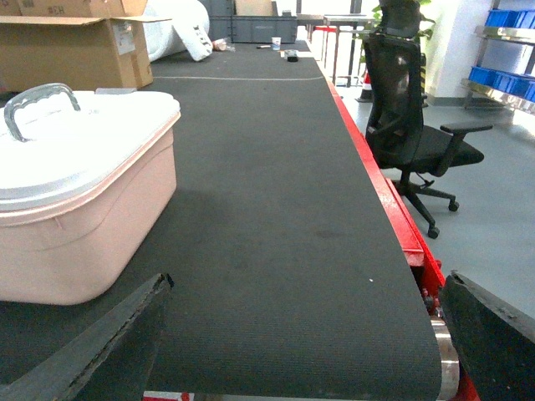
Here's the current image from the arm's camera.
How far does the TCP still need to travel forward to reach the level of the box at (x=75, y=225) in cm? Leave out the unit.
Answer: 17.4
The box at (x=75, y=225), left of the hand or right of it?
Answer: left
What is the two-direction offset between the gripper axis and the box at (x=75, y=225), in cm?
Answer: left 18.9, then down 9.4
